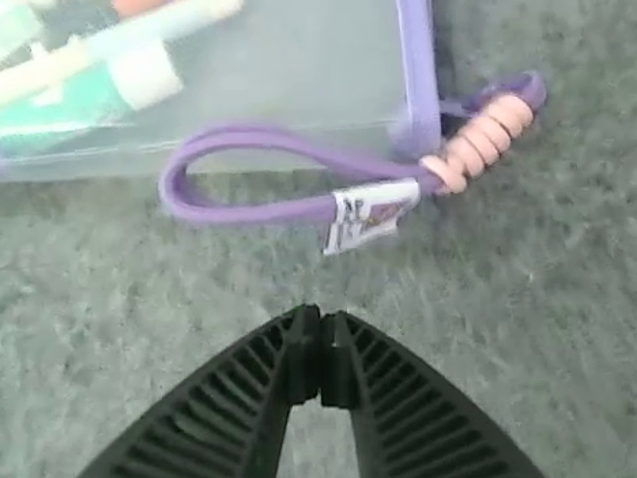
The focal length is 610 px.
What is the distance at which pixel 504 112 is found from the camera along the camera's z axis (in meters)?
0.203

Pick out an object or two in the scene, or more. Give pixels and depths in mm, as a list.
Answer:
- strap (249, 173): 234 mm

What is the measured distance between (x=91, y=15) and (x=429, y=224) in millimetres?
168

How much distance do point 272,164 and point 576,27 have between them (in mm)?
124

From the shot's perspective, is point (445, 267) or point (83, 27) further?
point (83, 27)

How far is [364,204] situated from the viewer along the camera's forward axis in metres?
0.183

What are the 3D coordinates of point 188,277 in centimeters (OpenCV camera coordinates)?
(-4.7, 1.4, 23.0)

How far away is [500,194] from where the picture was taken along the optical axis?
0.212 metres

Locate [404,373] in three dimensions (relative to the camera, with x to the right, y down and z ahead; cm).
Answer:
(1.6, 2.5, 11.2)

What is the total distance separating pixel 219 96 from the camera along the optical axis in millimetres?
244

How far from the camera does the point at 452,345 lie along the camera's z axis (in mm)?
203

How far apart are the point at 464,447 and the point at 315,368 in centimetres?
3.8

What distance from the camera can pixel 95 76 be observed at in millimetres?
253

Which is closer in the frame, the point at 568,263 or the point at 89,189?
the point at 568,263

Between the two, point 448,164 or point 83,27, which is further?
point 83,27

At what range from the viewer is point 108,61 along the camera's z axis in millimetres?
254

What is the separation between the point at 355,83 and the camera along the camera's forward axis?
0.233m

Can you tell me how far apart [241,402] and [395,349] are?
0.031 metres
